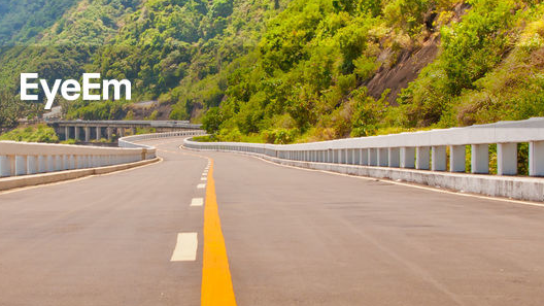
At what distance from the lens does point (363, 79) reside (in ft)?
213

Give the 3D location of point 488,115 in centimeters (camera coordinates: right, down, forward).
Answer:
(601, -106, 2725)

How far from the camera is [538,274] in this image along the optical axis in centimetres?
677

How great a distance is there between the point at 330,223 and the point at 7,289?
5054 millimetres

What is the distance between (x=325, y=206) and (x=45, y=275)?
7.07 metres

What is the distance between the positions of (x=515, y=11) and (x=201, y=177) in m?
17.4

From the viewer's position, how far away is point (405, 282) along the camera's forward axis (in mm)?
6423

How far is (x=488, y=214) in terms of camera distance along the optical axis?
11831 millimetres

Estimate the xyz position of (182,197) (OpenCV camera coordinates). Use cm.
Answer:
(-155, 76, 1657)

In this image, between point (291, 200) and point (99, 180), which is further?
point (99, 180)

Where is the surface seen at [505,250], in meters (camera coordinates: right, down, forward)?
(1.90, 0.79, 8.11)

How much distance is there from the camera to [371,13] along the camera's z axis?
2786 inches

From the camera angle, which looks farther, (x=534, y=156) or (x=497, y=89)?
(x=497, y=89)

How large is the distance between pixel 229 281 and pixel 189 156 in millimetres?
71302

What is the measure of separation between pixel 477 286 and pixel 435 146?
14101 mm

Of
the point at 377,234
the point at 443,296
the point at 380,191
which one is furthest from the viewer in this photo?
the point at 380,191

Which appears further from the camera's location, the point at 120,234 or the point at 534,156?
the point at 534,156

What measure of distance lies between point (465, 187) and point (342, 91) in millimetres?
49666

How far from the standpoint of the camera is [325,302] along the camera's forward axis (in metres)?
5.73

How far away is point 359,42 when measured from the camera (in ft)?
220

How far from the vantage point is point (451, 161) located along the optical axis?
18.9 meters

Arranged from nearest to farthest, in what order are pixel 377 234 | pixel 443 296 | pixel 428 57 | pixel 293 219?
pixel 443 296
pixel 377 234
pixel 293 219
pixel 428 57

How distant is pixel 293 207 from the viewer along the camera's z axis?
13.5 m
